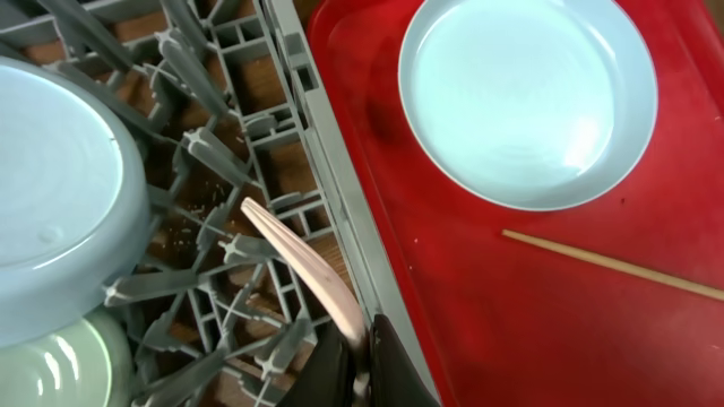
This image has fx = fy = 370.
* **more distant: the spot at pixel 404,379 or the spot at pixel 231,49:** spot at pixel 231,49
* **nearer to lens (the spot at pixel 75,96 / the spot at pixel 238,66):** spot at pixel 75,96
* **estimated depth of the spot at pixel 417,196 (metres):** 0.26
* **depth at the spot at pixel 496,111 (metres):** 0.27
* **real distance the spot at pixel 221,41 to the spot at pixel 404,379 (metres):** 0.26
